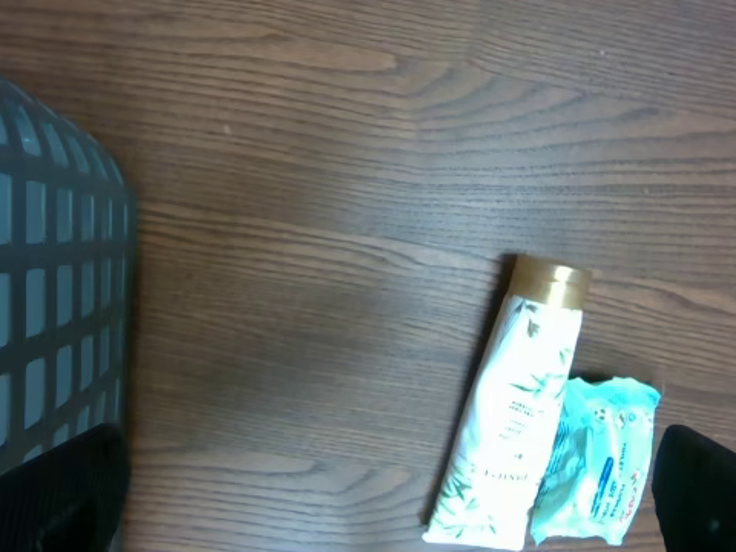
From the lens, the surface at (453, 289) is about 344 mm away.
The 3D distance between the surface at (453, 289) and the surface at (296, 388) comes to 128 mm.
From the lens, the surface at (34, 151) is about 200 mm away.
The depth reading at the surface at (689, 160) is 341 mm.
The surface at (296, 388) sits 346 mm from the camera.
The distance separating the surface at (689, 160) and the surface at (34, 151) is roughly 387 mm.
